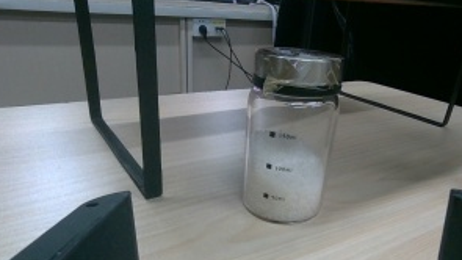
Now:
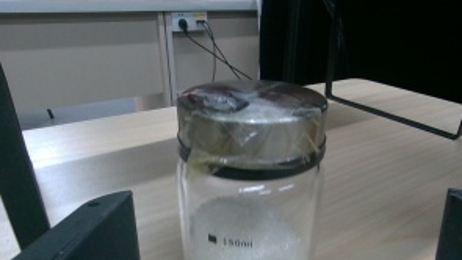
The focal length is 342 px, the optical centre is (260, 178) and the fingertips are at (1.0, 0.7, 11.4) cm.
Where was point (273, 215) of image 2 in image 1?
[308, 121]
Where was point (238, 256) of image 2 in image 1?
[286, 147]
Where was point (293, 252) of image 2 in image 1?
[319, 150]
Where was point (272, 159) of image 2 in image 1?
[312, 82]
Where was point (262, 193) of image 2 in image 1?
[303, 107]
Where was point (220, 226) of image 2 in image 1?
[277, 125]
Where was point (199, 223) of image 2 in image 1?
[263, 126]
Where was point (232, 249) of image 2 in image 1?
[283, 142]
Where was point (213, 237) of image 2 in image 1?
[273, 132]
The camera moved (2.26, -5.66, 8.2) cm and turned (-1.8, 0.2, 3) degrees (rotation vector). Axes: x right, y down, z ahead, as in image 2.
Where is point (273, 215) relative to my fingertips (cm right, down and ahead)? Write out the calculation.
Same point in image 1: (308, 121)
Lens distortion: small
With the camera's turn undone = (308, 121) rotated by (1.8, -0.2, -3) degrees = (304, 108)
Parallax in y = 108 − 215 = -107 px
Pixels from centre = 108 − 178 = -70 px
Depth = (focal length × move down − pixels from centre × move ahead) / parallax = (342 × (-5.66) − (-70) × 8.2) / (-107) = (-1935.72 − (-574)) / (-107) = -1361.72 / (-107) = 12.7 cm
Right of the camera = (x − centre x) × depth / focal length = (273 − 260) × 12.7 / 342 = 0.5 cm
Down from the camera = (y − centre y) × depth / focal length = (215 − 178) × 12.7 / 342 = 1.4 cm
Offset = (right, down, depth) − fingertips = (0.5, 1.4, 12.7) − (1.0, 0.7, 11.4) = (-0.5, 0.7, 1.3) cm
Between the fingers? maybe
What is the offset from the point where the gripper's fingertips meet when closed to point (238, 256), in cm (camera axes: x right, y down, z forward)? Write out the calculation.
Same point in image 1: (286, 147)
Lens distortion: small
With the camera's turn undone = (286, 147) rotated by (1.8, -0.2, -3) degrees = (283, 135)
Parallax in y = 135 − 256 = -121 px
Pixels from centre = 135 − 178 = -43 px
Depth = (focal length × move down − pixels from centre × move ahead) / parallax = (342 × (-5.66) − (-43) × 8.2) / (-121) = (-1935.72 − (-352.6)) / (-121) = -1583.12 / (-121) = 13.1 cm
Right of the camera = (x − centre x) × depth / focal length = (238 − 260) × 13.1 / 342 = -0.8 cm
Down from the camera = (y − centre y) × depth / focal length = (256 − 178) × 13.1 / 342 = 3.0 cm
Offset = (right, down, depth) − fingertips = (-0.8, 3.0, 13.1) − (1.0, 0.7, 11.4) = (-1.8, 2.3, 1.7) cm
Between the fingers? no
